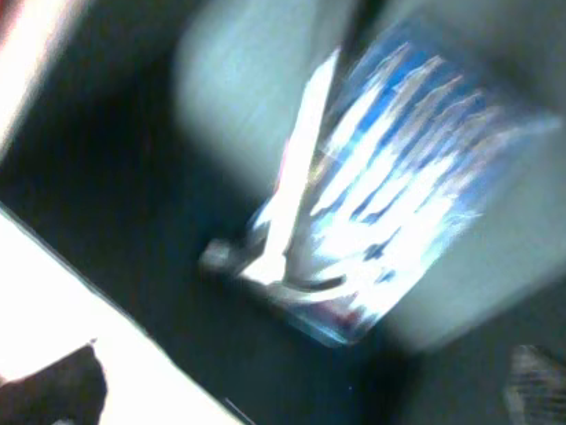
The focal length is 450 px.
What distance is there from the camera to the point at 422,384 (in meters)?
0.21

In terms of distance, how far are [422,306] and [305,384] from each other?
70 millimetres

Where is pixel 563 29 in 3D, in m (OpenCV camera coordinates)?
(0.108, -0.070, 0.166)

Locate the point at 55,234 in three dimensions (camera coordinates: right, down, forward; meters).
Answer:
(-0.083, 0.008, 0.168)

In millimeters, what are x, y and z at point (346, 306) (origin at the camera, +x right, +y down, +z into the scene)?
(33, 48, 228)

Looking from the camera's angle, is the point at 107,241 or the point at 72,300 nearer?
the point at 107,241

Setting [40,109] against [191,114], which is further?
[191,114]

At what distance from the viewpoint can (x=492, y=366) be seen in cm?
18.5

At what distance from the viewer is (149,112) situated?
214 millimetres

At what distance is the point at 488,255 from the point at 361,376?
0.10m

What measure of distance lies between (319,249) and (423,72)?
93 mm

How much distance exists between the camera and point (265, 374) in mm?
201

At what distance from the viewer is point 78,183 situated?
0.19m

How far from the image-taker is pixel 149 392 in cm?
28.8

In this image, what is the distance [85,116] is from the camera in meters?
0.18

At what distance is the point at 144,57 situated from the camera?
187 mm

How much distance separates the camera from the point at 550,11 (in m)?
0.17

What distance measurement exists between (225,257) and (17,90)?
13.2 centimetres

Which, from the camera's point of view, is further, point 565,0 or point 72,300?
point 72,300

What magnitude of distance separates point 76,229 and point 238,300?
0.08 metres

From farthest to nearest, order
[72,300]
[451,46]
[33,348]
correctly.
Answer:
[33,348], [72,300], [451,46]

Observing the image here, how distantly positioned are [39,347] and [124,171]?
0.502 ft

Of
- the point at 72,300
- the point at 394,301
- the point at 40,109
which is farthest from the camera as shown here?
the point at 72,300
